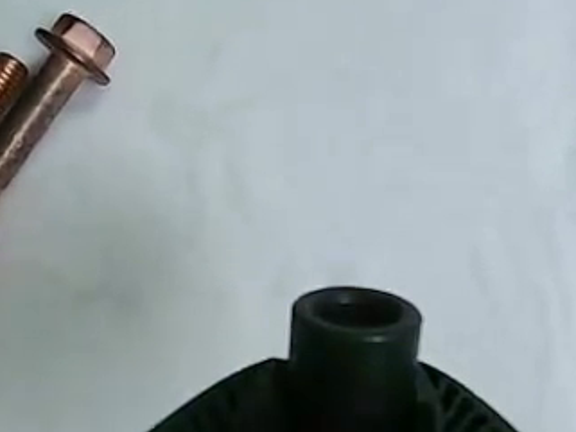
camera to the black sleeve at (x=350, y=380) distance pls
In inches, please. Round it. 5 in.
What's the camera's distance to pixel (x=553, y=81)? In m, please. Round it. 0.22 m.
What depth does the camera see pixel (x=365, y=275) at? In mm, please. 208 mm.
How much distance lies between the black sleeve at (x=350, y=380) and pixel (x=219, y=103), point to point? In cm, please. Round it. 12 cm.
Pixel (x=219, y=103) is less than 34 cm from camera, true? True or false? True.
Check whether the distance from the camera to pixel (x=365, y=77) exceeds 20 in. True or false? False.
